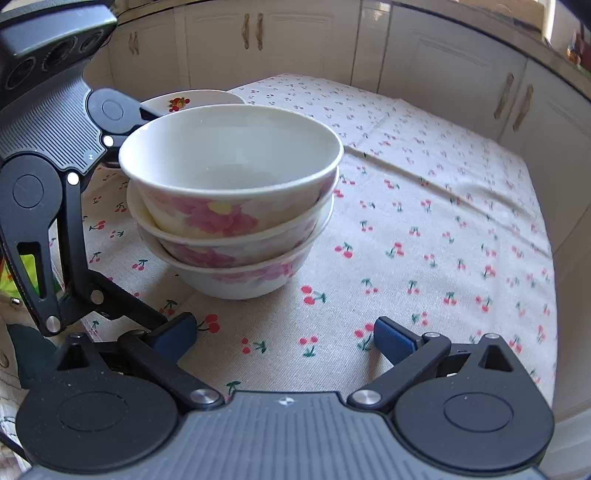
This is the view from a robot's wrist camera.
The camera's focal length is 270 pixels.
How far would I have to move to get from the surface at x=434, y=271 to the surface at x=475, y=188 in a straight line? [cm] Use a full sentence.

Taking depth into account, the surface at x=434, y=271 and the surface at x=475, y=188 are 16.9 cm apart.

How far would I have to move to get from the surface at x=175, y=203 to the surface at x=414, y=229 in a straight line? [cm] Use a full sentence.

Taking depth into account, the surface at x=175, y=203 and the surface at x=414, y=229 are 19.6 cm apart.

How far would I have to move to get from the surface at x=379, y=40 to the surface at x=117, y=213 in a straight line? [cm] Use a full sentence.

Taking depth into account, the surface at x=379, y=40 and the surface at x=117, y=213 are 77.3 cm apart.

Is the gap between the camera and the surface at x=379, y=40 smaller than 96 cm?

Yes

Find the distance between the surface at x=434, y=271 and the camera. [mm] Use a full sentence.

The distance from the camera to the surface at x=434, y=271 is 187 mm.

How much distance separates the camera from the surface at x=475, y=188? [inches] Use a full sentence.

Looking through the camera, the surface at x=475, y=188 is about 10.6 in away.

